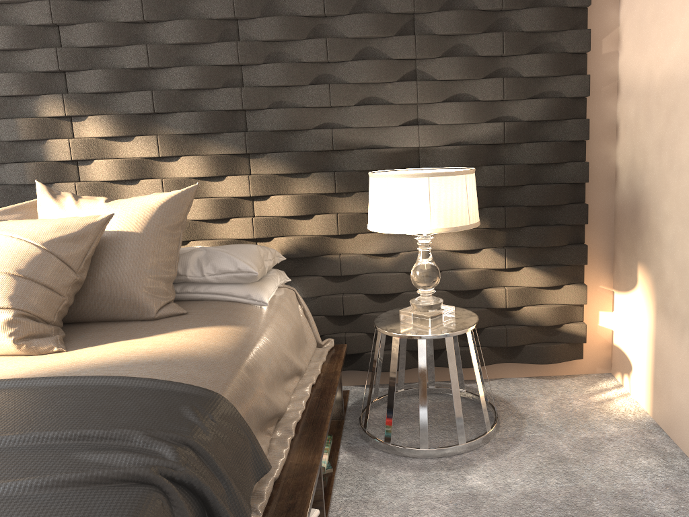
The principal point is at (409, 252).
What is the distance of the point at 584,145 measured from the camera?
2822 millimetres

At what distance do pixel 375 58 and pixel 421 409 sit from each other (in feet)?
5.14

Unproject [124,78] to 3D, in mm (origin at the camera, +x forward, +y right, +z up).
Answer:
(2674, -1286, 787)

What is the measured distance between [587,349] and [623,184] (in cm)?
87

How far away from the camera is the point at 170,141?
107 inches

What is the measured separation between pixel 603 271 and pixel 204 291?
1.91m

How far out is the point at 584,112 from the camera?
2794 millimetres

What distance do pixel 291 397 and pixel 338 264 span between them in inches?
30.7

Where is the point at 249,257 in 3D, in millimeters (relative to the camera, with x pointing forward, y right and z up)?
(2460, -666, -20)

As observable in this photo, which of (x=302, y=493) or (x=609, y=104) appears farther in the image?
(x=609, y=104)

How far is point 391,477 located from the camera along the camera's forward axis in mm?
2190

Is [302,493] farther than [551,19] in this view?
No

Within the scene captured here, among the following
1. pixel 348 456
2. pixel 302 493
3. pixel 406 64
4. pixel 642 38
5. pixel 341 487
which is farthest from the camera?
pixel 406 64

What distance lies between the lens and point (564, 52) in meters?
2.73

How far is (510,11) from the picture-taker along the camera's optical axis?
106 inches

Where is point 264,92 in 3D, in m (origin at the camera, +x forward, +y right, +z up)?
(2.71, -0.67, 0.73)

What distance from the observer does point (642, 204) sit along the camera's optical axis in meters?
2.59

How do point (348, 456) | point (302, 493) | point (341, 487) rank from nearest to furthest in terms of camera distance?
point (302, 493) → point (341, 487) → point (348, 456)

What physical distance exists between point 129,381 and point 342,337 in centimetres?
144

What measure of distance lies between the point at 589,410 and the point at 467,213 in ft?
3.64

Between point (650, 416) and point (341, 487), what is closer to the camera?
point (341, 487)

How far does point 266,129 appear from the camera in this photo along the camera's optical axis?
8.99ft

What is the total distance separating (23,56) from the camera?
2.67m
